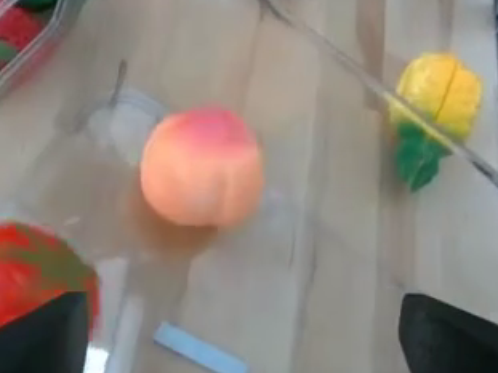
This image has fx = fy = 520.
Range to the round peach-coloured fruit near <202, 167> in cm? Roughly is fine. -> ~21 cm
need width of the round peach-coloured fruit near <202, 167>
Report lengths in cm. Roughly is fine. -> ~5 cm
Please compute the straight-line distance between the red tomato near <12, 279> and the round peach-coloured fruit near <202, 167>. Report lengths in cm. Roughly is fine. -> ~8 cm
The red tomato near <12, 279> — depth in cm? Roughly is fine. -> ~17 cm
